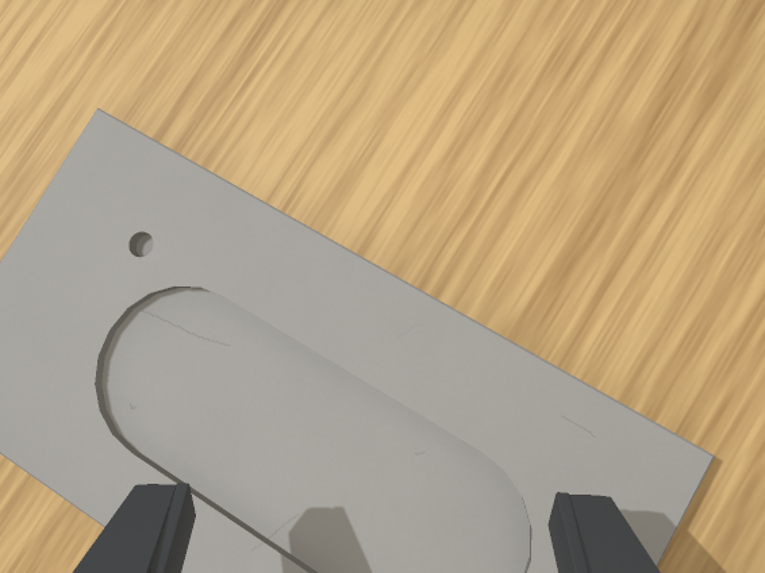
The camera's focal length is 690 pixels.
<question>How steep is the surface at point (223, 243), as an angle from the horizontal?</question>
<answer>Roughly 0°.</answer>
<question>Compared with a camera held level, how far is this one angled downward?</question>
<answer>Roughly 81°.</answer>
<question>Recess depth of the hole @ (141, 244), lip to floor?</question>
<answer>Roughly 0.004 m.</answer>
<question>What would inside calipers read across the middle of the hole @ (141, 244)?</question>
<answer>Roughly 0.007 m.</answer>
